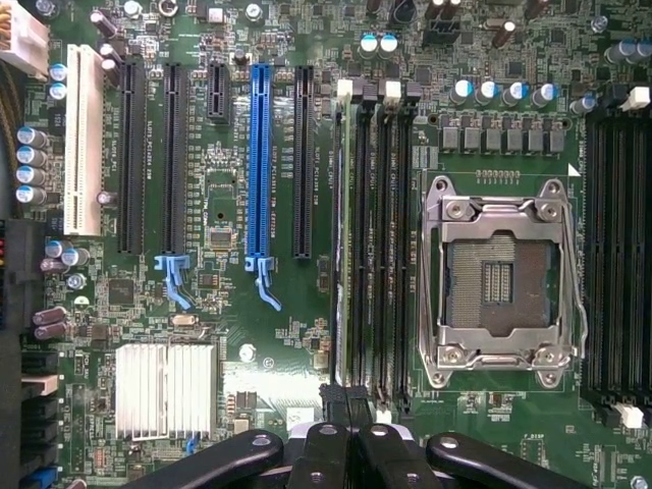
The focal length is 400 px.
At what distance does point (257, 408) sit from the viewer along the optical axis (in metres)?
0.20

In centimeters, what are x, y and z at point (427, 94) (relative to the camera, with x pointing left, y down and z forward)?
(-5.0, -7.6, 19.7)

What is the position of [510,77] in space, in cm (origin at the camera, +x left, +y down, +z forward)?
(-9.2, -8.5, 19.8)

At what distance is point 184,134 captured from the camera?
7.59 inches

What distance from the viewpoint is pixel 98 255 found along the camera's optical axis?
0.635 feet

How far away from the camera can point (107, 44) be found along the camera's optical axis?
7.18 inches

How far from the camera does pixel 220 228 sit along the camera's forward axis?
0.20 meters

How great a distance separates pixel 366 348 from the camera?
0.637 ft

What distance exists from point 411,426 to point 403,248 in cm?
8.7

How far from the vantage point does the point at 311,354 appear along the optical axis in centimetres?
19.5

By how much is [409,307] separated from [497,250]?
0.168ft

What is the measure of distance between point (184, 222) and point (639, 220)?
0.734 ft

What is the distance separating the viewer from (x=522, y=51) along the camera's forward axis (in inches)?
7.79

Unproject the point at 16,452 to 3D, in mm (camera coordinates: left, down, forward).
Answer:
(130, 86, 167)

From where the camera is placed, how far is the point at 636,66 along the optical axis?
0.20 metres

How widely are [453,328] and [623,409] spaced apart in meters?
0.08

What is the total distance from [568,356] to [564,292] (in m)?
0.03

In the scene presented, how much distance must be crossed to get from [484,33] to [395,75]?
0.163ft
